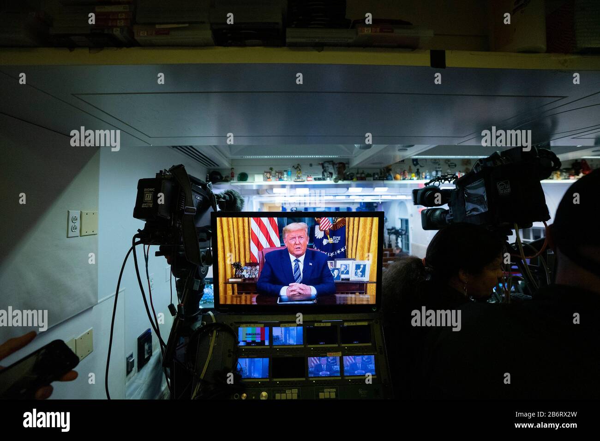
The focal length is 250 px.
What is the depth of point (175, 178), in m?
0.771
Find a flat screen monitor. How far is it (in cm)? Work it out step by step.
Pixel: (297, 260)
Opposite edges: (214, 261), (382, 260)
Size in pixels = sqrt((382 - 214)^2 + (261 - 260)^2) = 168 px
Physical size ≈ 56.7 cm
Depth = focal length * physical size / size in pixels = 250 * 56.7 / 168 = 84.4 cm
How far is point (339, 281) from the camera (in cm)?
86.2
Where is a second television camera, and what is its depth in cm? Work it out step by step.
Pixel: (492, 192)
Opposite edges: (421, 211), (559, 168)
Size in pixels = sqrt((559 - 421)^2 + (211 - 168)^2) = 145 px
Physical size ≈ 46.1 cm
Depth = focal length * physical size / size in pixels = 250 * 46.1 / 145 = 79.5 cm
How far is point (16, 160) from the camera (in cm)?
76.7
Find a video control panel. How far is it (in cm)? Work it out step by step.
Pixel: (311, 357)
Opposite edges: (239, 352), (386, 361)
Size in pixels = sqrt((386 - 239)^2 + (361 - 352)^2) = 147 px
Physical size ≈ 47.5 cm
Depth = focal length * physical size / size in pixels = 250 * 47.5 / 147 = 80.8 cm
